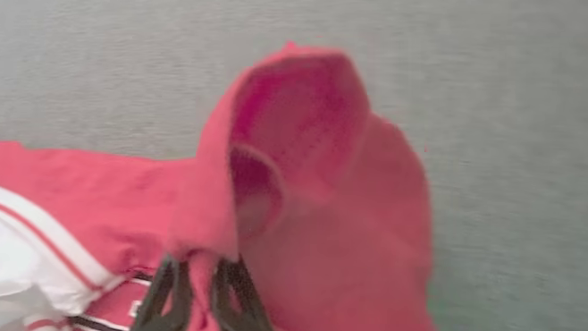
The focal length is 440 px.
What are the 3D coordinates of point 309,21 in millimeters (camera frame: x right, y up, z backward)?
(8, 84, -281)

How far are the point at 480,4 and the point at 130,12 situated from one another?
0.225 m

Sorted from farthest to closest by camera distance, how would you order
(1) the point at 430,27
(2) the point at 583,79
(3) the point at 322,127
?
(1) the point at 430,27 > (2) the point at 583,79 > (3) the point at 322,127

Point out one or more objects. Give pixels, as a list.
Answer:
- fabric (312, 170)

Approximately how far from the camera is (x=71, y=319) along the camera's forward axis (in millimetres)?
194

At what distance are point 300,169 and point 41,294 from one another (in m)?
0.155

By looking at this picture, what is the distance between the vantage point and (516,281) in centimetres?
18.8

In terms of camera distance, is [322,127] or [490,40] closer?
[322,127]

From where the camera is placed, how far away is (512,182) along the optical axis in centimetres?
20.9

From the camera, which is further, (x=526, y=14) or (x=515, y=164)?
(x=526, y=14)

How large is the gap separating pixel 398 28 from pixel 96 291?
211 millimetres

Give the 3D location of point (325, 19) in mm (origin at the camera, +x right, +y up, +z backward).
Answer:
(17, 84, -279)

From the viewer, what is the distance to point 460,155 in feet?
0.715

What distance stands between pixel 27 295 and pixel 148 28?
20.2cm

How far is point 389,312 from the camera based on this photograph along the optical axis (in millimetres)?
137

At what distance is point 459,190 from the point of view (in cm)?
20.9

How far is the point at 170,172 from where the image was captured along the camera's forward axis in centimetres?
23.0

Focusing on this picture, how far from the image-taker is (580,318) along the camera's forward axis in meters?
0.179
